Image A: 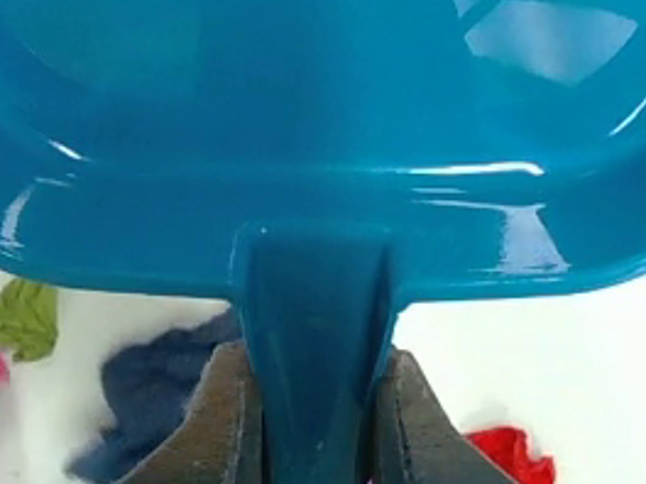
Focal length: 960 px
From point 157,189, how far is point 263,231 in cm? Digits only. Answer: 1.8
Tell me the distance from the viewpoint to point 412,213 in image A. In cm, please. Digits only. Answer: 13.1
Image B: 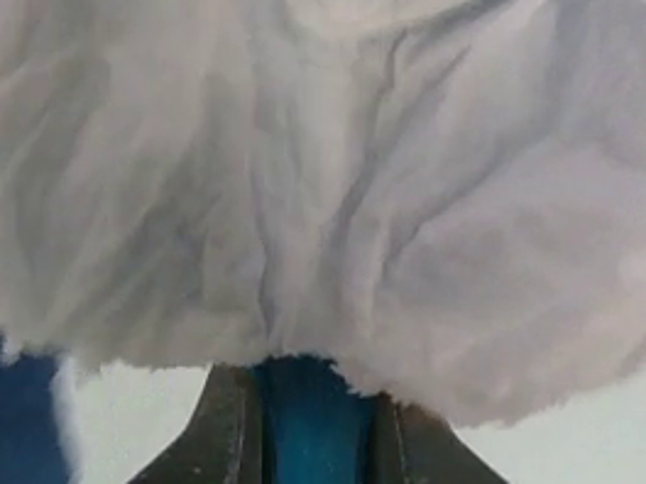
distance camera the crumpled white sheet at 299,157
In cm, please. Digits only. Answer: 10.5
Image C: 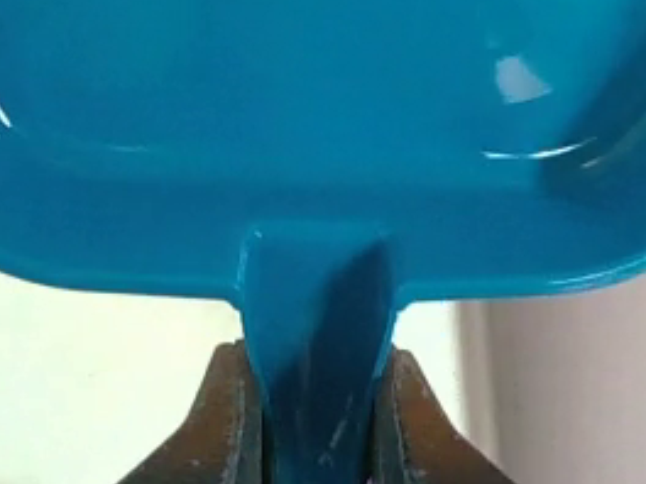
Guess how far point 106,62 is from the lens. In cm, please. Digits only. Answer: 13.1
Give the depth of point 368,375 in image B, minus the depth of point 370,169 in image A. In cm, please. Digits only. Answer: -2.6
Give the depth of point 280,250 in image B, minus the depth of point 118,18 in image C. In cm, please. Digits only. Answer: -2.4
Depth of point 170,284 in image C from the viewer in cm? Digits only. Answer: 11.8
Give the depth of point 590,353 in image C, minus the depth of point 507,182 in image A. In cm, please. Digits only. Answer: 45.8
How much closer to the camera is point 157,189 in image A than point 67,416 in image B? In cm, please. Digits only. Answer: 30.3
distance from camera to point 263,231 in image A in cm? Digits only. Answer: 12.3
